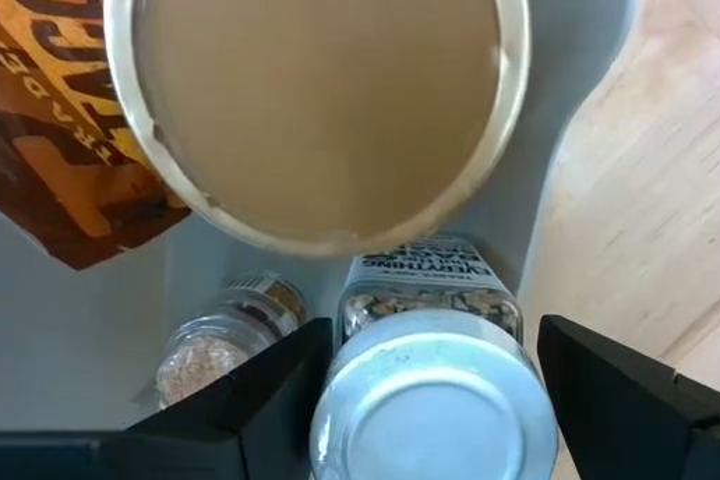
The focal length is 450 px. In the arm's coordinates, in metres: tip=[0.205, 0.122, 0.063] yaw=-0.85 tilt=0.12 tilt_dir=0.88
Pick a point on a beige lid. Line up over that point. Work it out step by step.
Beige lid: at (318, 103)
Where the gripper would land: (439, 334)
Gap right in the image ≈ -0.020 m
Gap up in the image ≈ 0.050 m
Image right, in the arm's axes = (cos(yaw), sin(yaw)) = (cos(-0.85), sin(-0.85)) = (0.660, -0.751)
Image up, in the arm's axes = (-sin(yaw), cos(yaw)) = (0.751, 0.660)
Move = gap right × image right + gap up × image up = -0.020 × (0.660, -0.751) + 0.050 × (0.751, 0.660) = (0.024, 0.048) m
New position = tip + move = (0.205, 0.122) + (0.024, 0.048) = (0.229, 0.170) m
Distance to move = √(0.024² + 0.048²) = 0.054 m
Lined up before the move (within 0.02 m)? 0.054 ≥ 0.02, so no
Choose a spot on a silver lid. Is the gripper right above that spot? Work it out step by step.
Silver lid: at (433, 417)
Where the gripper would land: (439, 334)
Gap right in the image ≈ -0.004 m
Gap up in the image ≈ 0.000 m
Image right, in the arm's axes = (cos(yaw), sin(yaw)) = (cos(-0.85), sin(-0.85)) = (0.660, -0.751)
Image up, in the arm's axes = (-sin(yaw), cos(yaw)) = (0.751, 0.660)
Move = gap right × image right + gap up × image up = -0.004 × (0.660, -0.751) + 0.000 × (0.751, 0.660) = (-0.003, 0.003) m
New position = tip + move = (0.205, 0.122) + (-0.003, 0.003) = (0.202, 0.125) m
Distance to move = √((-0.003)² + 0.003²) = 0.004 m
Lined up (within 0.02 m)? 0.004 < 0.02, so yes
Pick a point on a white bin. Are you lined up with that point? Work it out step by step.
White bin: at (530, 123)
Where the gripper would land: (439, 334)
Gap right in the image ≈ 0.040 m
Gap up in the image ≈ 0.053 m
Image right, in the arm's axes = (cos(yaw), sin(yaw)) = (cos(-0.85), sin(-0.85)) = (0.660, -0.751)
Image up, in the arm's axes = (-sin(yaw), cos(yaw)) = (0.751, 0.660)
Move = gap right × image right + gap up × image up = 0.040 × (0.660, -0.751) + 0.053 × (0.751, 0.660) = (0.066, 0.005) m
New position = tip + move = (0.205, 0.122) + (0.066, 0.005) = (0.271, 0.127) m
Distance to move = √(0.066² + 0.005²) = 0.066 m
Lined up (within 0.02 m)? 0.066 ≥ 0.02, so no
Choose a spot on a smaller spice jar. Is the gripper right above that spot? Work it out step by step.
Smaller spice jar: at (226, 335)
Where the gripper would land: (439, 334)
Gap right in the image ≈ -0.064 m
Gap up in the image ≈ -0.013 m
Image right, in the arm's axes = (cos(yaw), sin(yaw)) = (cos(-0.85), sin(-0.85)) = (0.660, -0.751)
Image up, in the arm's axes = (-sin(yaw), cos(yaw)) = (0.751, 0.660)
Move = gap right × image right + gap up × image up = -0.064 × (0.660, -0.751) + (-0.013) × (0.751, 0.660) = (-0.052, 0.039) m
New position = tip + move = (0.205, 0.122) + (-0.052, 0.039) = (0.153, 0.161) m
Distance to move = √((-0.052)² + 0.039²) = 0.065 m
Lined up (within 0.02 m)? 0.065 ≥ 0.02, so no
